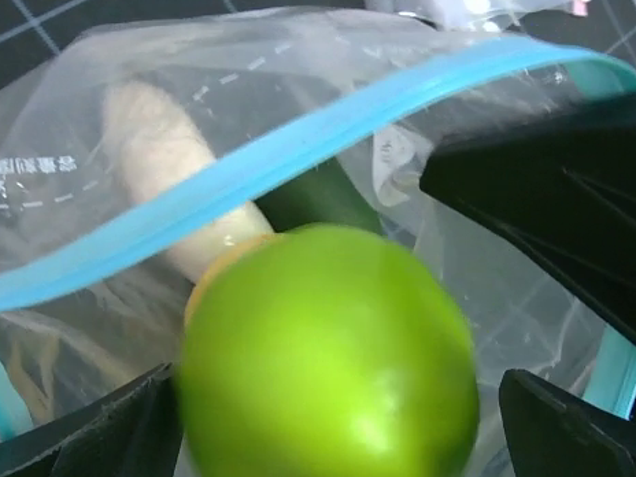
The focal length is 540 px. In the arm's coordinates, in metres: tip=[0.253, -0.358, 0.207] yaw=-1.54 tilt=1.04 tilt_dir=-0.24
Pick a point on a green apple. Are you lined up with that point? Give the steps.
Green apple: at (325, 380)
Where the gripper would land if lowered vertically: (344, 379)
Gap right in the picture ≈ -0.017 m
Gap up in the picture ≈ 0.001 m
Picture right, in the arm's axes = (cos(yaw), sin(yaw)) = (cos(-1.54), sin(-1.54)) = (0.031, -1.000)
Picture up, in the arm's axes = (-sin(yaw), cos(yaw)) = (1.000, 0.031)
Move = gap right · picture right + gap up · picture up = -0.017 · (0.031, -1.000) + 0.001 · (1.000, 0.031) = (0.000, 0.017) m
Goal = tip + move = (0.253, -0.358) + (0.000, 0.017) = (0.253, -0.341) m
Length of the move = √(0.000² + 0.017²) = 0.017 m
Lined up (within 0.02 m)? 0.017 < 0.02, so yes
